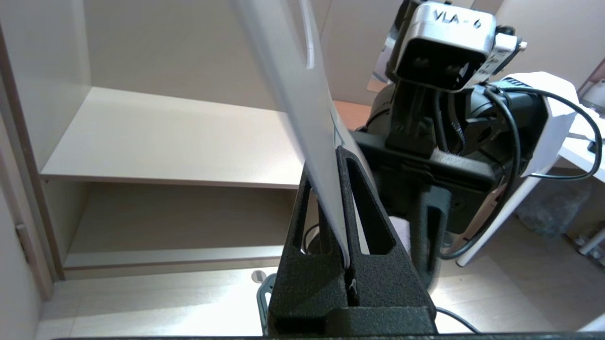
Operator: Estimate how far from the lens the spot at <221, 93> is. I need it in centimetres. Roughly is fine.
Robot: Approximately 104 cm.
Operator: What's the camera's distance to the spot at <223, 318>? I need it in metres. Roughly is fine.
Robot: Approximately 0.87 m.
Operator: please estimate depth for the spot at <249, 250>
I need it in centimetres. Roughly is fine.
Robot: Approximately 106 cm.
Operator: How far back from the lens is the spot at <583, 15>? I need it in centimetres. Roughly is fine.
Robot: Approximately 94 cm.
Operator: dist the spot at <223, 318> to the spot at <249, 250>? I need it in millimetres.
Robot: Approximately 242 mm.
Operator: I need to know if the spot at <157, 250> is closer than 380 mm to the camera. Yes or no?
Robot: No.
